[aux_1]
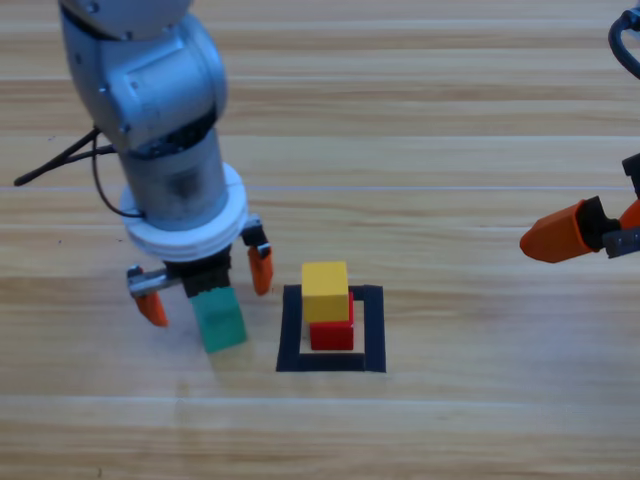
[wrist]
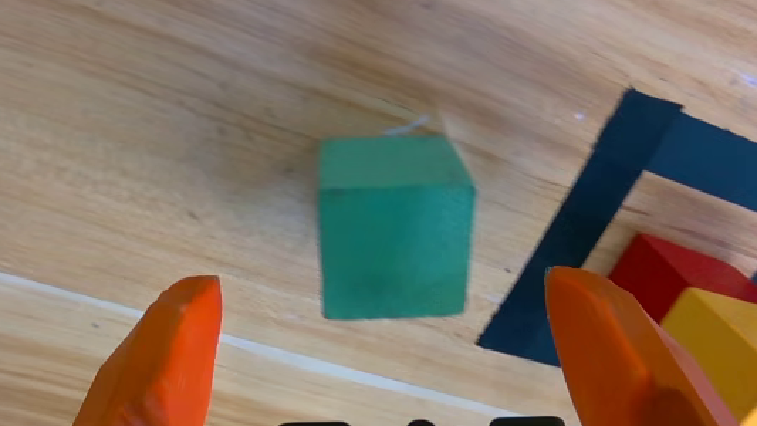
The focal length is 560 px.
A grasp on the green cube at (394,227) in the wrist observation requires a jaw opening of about 3.9 cm.
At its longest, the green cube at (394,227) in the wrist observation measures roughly 5.5 cm.
